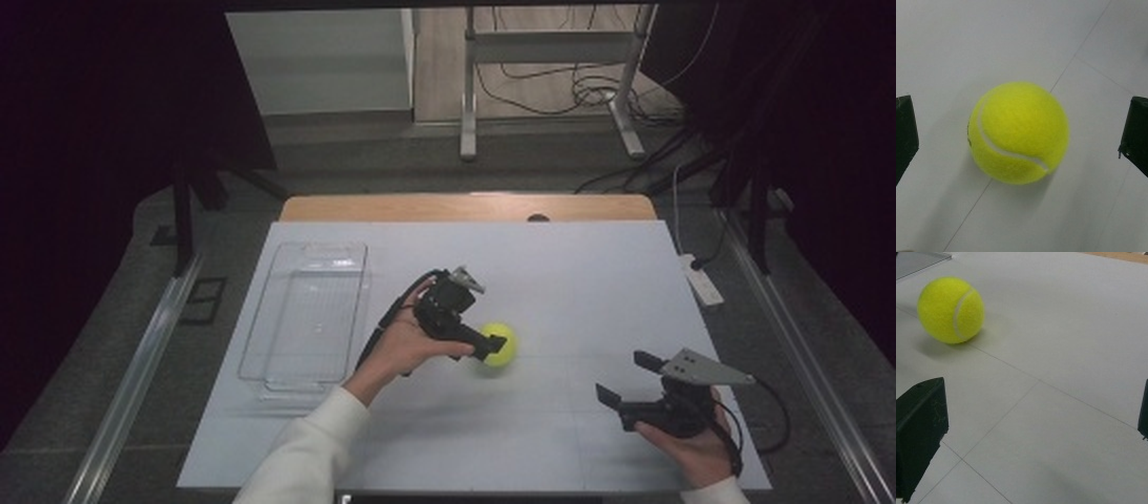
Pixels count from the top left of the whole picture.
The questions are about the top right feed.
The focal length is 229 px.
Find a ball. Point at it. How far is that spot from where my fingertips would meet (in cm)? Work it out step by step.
Where the fingertips would meet: at (1015, 116), depth ≈ 10.8 cm
Ball: at (1018, 131), depth ≈ 12.1 cm
Ahead = object depth - fingertip depth = 12.1 - 10.8 = 1.3 cm
Right of the fingertips ≈ 0.2 cm
Down from the fingertips ≈ 0.8 cm
Total distance = √(ahead² + right² + down²) = √(1.3² + 0.2² + 0.8²) = 1.5 cm
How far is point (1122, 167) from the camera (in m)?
0.19
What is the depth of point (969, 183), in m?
0.17
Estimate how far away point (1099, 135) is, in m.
0.20
